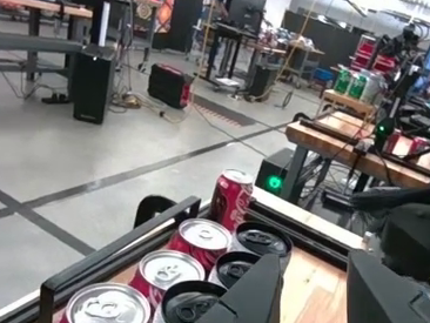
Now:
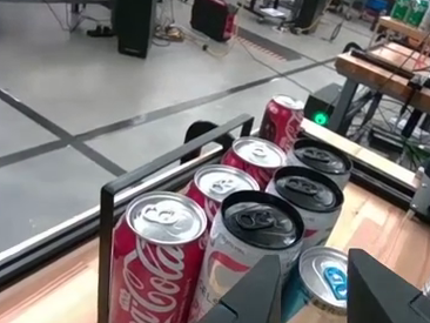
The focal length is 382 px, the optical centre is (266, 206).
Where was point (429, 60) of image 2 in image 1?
[371, 128]
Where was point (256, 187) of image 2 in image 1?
[201, 271]
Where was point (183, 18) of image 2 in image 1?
[141, 86]
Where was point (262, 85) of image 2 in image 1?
[218, 149]
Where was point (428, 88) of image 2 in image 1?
[372, 154]
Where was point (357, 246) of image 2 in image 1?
[309, 315]
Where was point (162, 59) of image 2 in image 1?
[119, 125]
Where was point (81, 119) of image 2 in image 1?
[31, 185]
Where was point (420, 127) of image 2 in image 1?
[369, 186]
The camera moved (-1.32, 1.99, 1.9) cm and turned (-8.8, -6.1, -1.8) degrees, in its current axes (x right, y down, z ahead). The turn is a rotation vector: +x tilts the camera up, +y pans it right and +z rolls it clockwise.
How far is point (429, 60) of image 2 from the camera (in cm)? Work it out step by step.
In image 1: (371, 128)
Lens distortion: small
Corrected for the turn = (371, 128) rotated by (8.8, 6.1, 1.8) degrees = (426, 64)
Disparity in y = 64 - 60 = 4 px, too small to triangulate
Depth ≈ 183.7 cm
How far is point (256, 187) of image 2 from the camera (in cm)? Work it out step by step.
In image 1: (201, 271)
Lens distortion: small
Corrected for the turn = (201, 271) rotated by (8.8, 6.1, 1.8) degrees = (242, 210)
Disparity in y = 210 - 187 = 23 px
Pixels from centre = 210 - 206 = 4 px
Depth = (focal length * move down - pixels from centre * move ahead) / disparity = (382 * 1.99 - 4 * 1.9) / 23 = (760.18 - 7.6) / 23 = 752.58 / 23 = 32.7 cm
